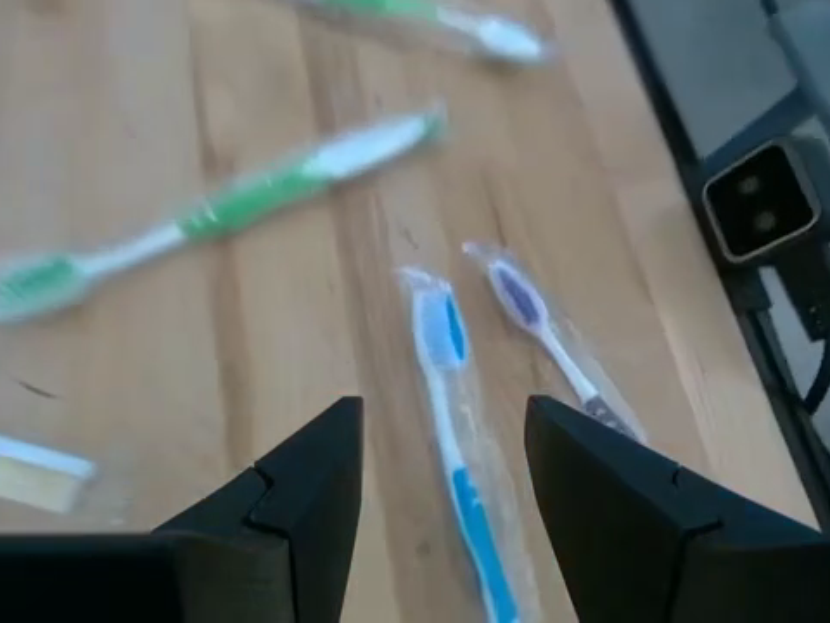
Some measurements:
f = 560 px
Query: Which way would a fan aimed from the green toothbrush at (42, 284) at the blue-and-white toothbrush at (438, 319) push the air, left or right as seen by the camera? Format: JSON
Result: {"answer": "right"}
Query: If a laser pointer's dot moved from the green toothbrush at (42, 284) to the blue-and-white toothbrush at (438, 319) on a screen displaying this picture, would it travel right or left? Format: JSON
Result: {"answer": "right"}
